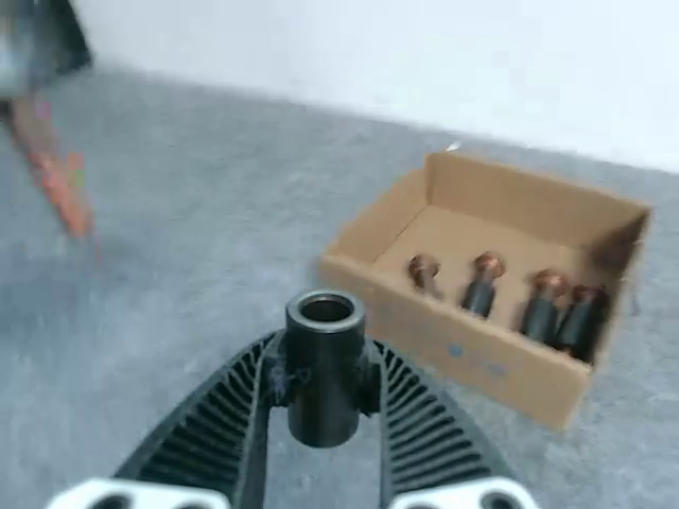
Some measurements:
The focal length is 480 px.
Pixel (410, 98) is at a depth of 497 millimetres.
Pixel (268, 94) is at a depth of 588 millimetres.
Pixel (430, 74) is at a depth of 472 millimetres.
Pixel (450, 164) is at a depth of 361 millimetres.
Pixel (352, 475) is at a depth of 234 millimetres.
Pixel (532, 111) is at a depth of 446 millimetres.
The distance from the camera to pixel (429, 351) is 269 millimetres.
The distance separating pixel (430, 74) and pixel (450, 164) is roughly 155 millimetres.
